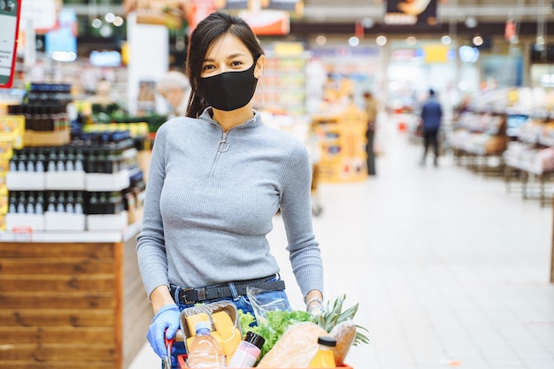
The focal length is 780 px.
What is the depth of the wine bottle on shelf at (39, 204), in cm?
428.5
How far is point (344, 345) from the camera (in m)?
1.71
